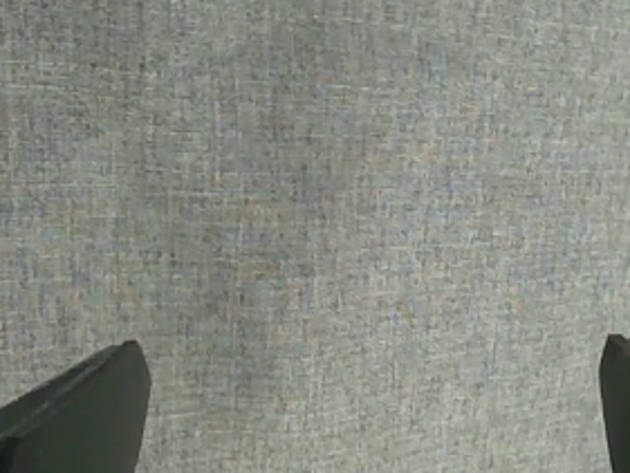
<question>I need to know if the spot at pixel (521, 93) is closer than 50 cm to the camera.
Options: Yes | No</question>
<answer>Yes</answer>
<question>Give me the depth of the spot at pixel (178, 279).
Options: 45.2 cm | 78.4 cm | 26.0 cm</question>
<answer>26.0 cm</answer>
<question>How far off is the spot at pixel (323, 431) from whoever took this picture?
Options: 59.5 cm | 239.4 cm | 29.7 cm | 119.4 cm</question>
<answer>29.7 cm</answer>
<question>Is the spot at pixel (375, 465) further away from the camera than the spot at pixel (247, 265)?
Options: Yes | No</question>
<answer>Yes</answer>
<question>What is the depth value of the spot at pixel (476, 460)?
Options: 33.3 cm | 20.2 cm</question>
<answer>33.3 cm</answer>
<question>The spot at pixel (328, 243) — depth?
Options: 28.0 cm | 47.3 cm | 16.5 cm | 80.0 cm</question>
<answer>28.0 cm</answer>
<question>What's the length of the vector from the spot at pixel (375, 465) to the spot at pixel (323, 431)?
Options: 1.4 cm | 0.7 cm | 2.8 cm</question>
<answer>2.8 cm</answer>
